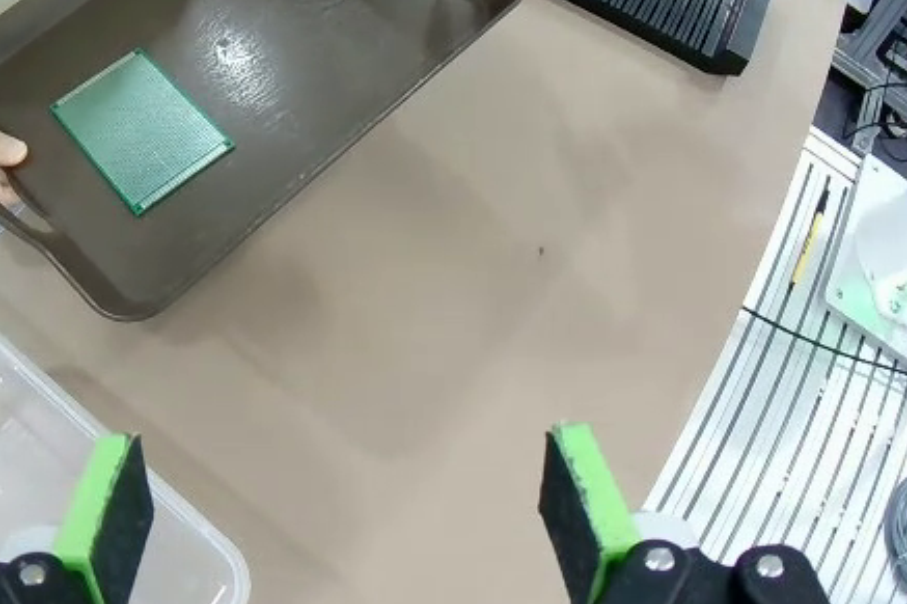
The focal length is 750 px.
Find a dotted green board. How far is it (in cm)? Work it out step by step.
Position in the image: (144, 133)
Edges: (94, 165), (183, 93)
Apparent span = √((183 - 94)² + (165 - 93)²) = 114 px
Physical span ≈ 8.5 cm
Depth = focal length · physical span / apparent span = 750 · 8.5 / 114 = 55.9 cm
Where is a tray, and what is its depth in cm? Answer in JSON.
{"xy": [295, 17], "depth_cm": 57.9}
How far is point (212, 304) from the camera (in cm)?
61.5
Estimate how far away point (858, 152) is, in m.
1.675
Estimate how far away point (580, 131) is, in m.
0.693
